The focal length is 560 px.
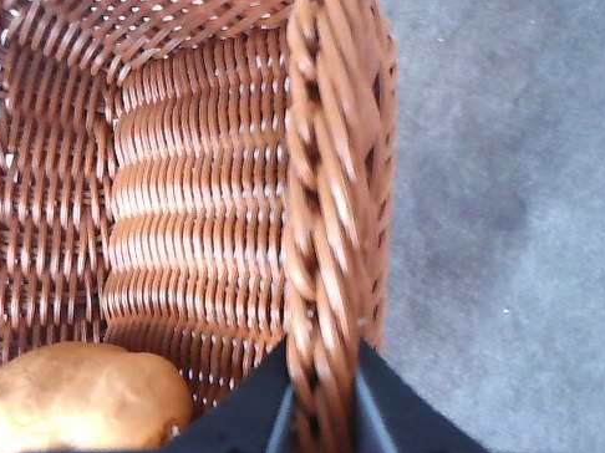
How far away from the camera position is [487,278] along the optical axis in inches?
8.79

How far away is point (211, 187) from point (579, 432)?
15.9cm

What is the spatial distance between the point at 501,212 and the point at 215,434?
17.1 cm

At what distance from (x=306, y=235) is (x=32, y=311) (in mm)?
173

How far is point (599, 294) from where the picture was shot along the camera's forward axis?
0.638 ft

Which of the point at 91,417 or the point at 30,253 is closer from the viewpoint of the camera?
the point at 91,417

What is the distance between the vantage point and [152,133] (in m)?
0.237

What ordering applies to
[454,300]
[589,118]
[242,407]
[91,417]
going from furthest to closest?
[454,300], [589,118], [91,417], [242,407]

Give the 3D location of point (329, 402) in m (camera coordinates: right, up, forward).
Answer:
(0.005, -0.032, 0.101)

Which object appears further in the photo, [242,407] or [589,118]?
[589,118]

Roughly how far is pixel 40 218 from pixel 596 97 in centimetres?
22.4

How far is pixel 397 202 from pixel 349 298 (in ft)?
0.516

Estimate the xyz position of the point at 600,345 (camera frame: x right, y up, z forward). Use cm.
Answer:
(10.5, -4.2, 19.2)

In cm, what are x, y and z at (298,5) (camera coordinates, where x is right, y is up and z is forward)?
(-0.1, 4.3, 11.0)

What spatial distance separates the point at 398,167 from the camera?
25.7 centimetres

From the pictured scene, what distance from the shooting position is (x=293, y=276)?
0.105 m

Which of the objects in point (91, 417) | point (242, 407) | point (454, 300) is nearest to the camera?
point (242, 407)

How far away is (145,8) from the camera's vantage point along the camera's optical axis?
0.218 meters

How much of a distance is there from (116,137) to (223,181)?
0.244ft

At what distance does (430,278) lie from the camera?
241 mm

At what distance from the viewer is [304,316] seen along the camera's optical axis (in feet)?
0.342

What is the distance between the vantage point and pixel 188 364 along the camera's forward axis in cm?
20.8

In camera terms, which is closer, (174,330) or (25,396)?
(25,396)
